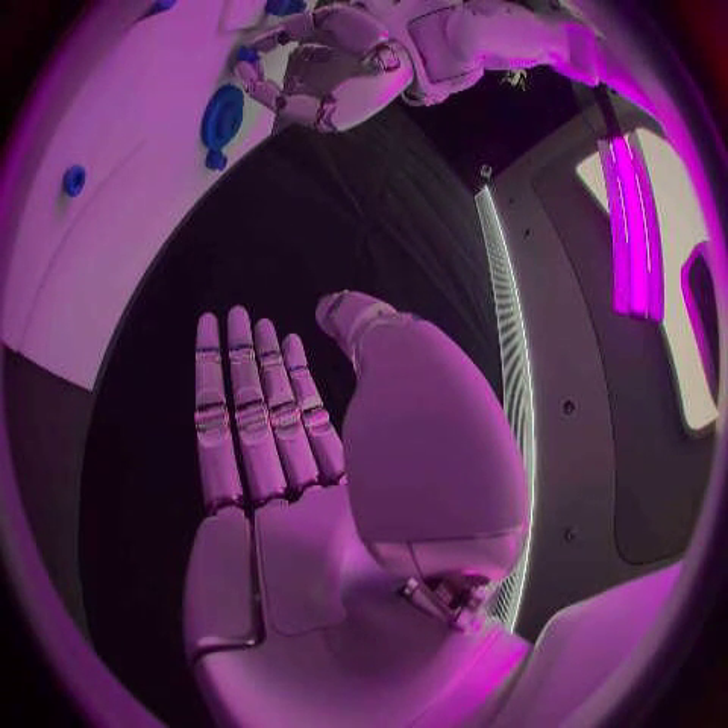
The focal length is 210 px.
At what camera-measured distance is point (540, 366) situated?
1175 mm

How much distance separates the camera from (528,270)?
54.04 inches

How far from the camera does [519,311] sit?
1414 millimetres

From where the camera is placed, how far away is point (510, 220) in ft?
5.286

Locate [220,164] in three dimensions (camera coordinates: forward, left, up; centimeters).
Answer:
(14.9, 14.9, 17.0)

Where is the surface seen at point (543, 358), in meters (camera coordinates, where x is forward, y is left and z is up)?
(1.161, -1.374, 0.022)

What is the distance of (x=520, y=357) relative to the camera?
4.316 feet

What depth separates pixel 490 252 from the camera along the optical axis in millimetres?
1744

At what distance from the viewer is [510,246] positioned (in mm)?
1594

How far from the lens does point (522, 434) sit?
1.133m

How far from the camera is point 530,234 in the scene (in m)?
1.371
